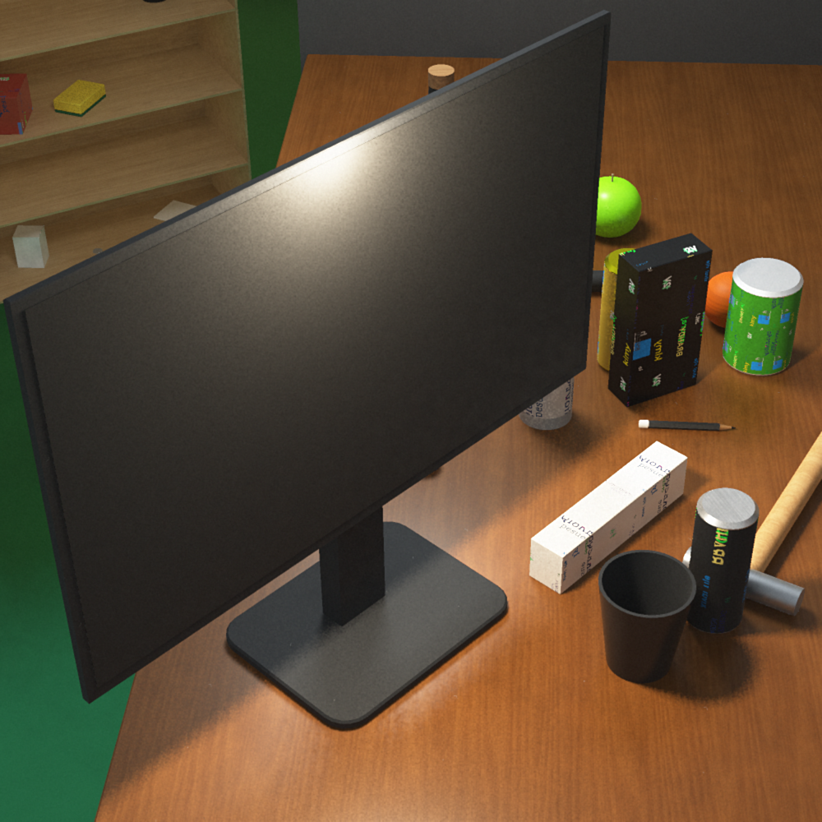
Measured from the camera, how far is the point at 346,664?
139.7 cm

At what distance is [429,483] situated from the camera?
5.259ft

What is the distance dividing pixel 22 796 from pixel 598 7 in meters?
1.431

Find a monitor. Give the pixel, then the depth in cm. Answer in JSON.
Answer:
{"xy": [316, 383], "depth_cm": 123.6}

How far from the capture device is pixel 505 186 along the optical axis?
1.306 metres

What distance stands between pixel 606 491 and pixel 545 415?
164 mm

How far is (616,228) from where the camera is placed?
1933 millimetres

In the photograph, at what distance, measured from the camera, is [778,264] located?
5.622 ft

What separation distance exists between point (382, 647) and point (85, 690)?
308mm

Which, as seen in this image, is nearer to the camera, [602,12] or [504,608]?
[602,12]

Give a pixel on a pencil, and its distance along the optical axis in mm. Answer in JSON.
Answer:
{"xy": [683, 425], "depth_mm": 1662}

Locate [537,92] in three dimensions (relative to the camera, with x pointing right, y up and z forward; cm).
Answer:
(10.2, 25.6, 128.4)

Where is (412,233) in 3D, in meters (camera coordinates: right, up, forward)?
(0.001, 0.138, 1.243)

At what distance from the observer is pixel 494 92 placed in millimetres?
1242

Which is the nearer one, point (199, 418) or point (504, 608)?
point (199, 418)

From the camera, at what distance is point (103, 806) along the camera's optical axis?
1290 millimetres

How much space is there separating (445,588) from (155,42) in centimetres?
233.4

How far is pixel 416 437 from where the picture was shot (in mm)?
1371

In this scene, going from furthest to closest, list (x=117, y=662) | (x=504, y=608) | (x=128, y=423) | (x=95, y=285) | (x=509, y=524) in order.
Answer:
(x=509, y=524), (x=504, y=608), (x=117, y=662), (x=128, y=423), (x=95, y=285)
